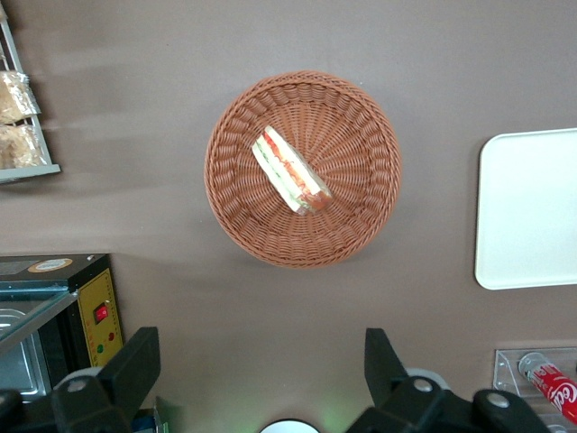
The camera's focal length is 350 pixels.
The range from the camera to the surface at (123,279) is 62.9 centimeters.
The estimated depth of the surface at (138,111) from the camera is 56.0 centimeters.
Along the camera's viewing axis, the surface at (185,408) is 69.2 centimeters out.
